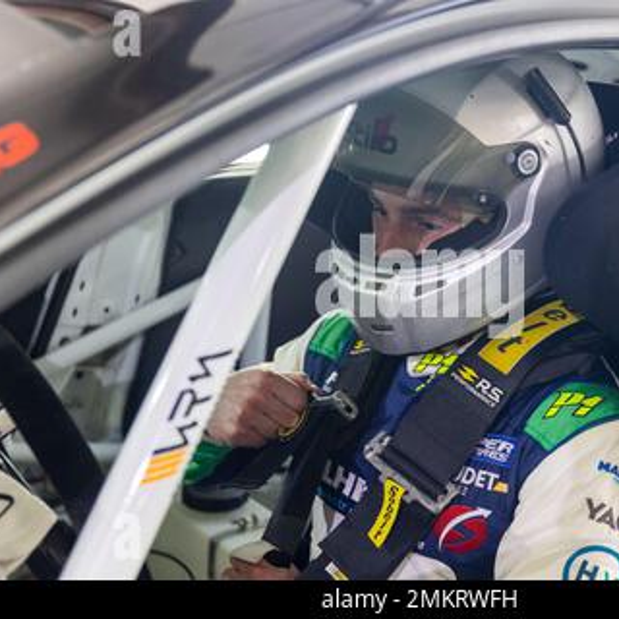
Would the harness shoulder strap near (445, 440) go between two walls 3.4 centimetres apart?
Nope
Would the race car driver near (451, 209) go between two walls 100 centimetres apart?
Yep
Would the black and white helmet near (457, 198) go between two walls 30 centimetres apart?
Yep
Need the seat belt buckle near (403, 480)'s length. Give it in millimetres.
That's around 98 millimetres.
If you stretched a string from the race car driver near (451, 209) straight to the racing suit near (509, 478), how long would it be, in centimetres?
That's roughly 27.5 centimetres.
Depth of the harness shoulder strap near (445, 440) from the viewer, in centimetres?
Looks like 154.4 centimetres.
